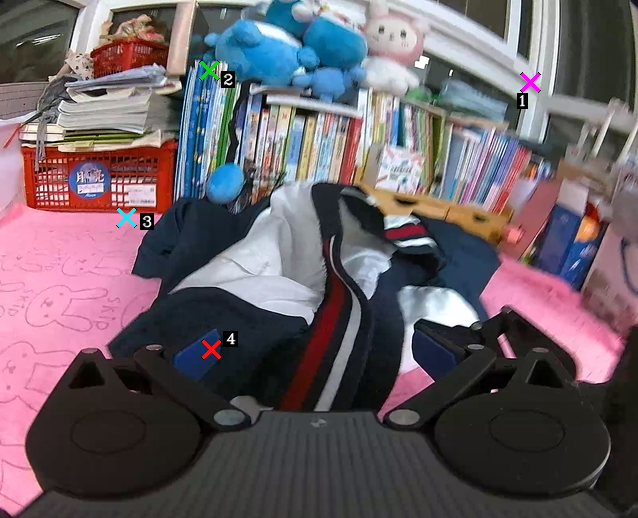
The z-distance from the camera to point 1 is 0.69 m.
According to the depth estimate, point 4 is 0.12 m from the camera.
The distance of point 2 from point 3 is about 0.30 m.
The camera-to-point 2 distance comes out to 0.42 m.
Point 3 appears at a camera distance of 0.45 m.
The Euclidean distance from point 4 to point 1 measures 1.16 m.
